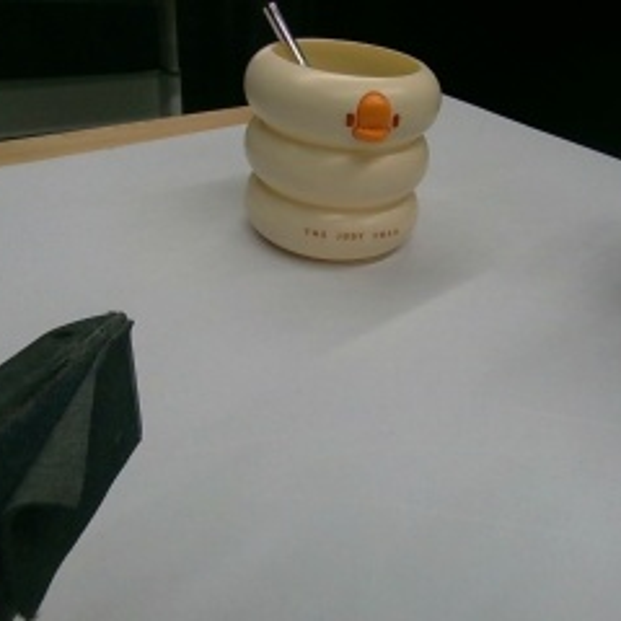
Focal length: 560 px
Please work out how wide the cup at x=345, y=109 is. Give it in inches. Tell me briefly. To grasp the cup at x=345, y=109, the gripper must open about 3.8 inches.
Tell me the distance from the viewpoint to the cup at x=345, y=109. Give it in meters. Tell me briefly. From where the picture was taken, the cup at x=345, y=109 is about 0.255 meters away.
